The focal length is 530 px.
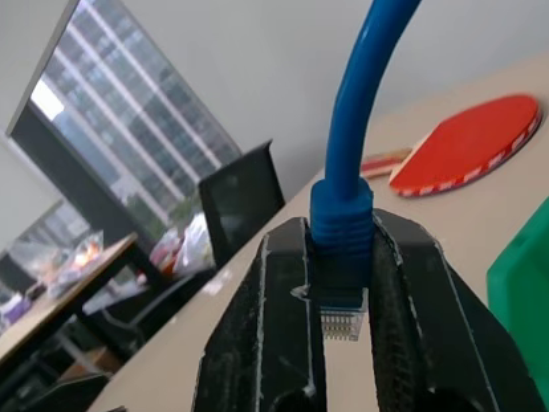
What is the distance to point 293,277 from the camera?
75 mm

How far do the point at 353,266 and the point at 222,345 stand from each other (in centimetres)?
3.1

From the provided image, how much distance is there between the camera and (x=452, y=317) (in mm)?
67

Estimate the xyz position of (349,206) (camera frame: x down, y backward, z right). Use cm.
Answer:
(0.0, -8.4, 1.2)

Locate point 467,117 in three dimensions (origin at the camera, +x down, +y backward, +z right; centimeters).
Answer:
(-9.8, -56.5, 21.3)

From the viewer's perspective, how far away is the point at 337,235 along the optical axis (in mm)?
87

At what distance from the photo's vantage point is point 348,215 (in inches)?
3.28

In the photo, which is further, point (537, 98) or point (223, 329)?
point (537, 98)

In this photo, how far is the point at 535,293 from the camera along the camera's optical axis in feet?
0.684

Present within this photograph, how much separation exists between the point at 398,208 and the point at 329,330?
443 mm

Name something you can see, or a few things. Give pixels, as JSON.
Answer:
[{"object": "blue cable", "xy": [401, 4]}]

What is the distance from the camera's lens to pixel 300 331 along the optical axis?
0.065 meters

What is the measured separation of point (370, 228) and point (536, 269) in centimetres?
15.5

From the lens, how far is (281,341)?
0.211 ft

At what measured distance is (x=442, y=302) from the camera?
0.069 m

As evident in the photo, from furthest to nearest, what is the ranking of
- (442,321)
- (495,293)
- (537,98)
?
(537,98) → (495,293) → (442,321)

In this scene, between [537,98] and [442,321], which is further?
[537,98]

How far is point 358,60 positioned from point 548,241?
180mm
